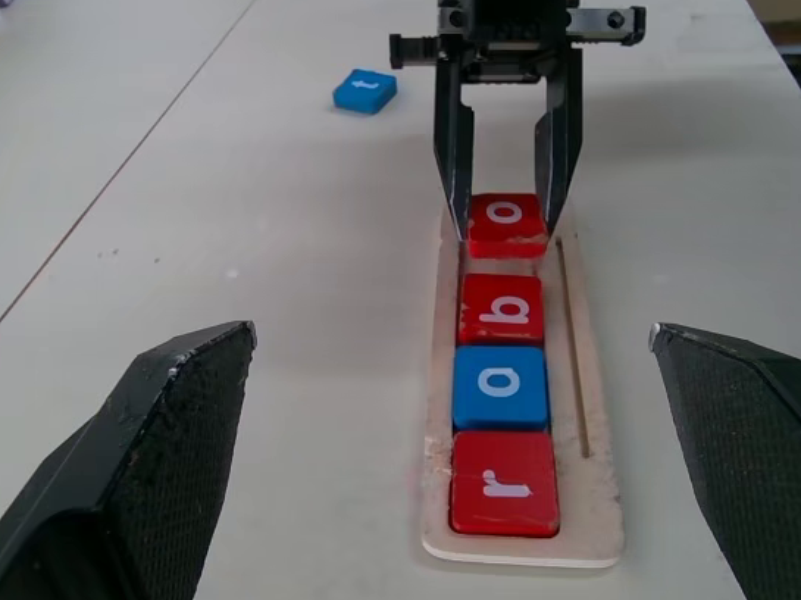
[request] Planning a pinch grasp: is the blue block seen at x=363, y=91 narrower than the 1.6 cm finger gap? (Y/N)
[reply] N.
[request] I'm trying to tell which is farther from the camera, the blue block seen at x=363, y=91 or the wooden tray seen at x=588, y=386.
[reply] blue block
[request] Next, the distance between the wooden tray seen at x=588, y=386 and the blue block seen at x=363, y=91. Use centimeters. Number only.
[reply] 23.2
